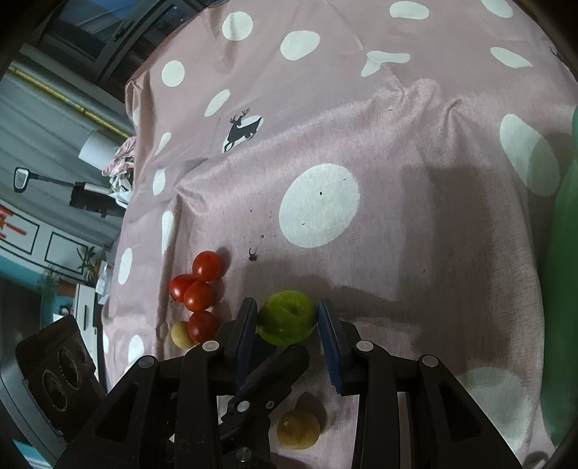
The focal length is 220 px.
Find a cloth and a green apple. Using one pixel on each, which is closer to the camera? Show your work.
Cloth: at (397, 162), depth ~ 13.2 cm
Green apple: at (287, 318), depth ~ 10.3 cm
Compare the depths: 10.3 < 13.2
Closer to the camera: green apple
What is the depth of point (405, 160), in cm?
12.7
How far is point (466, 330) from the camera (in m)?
0.076
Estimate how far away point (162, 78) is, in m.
0.342
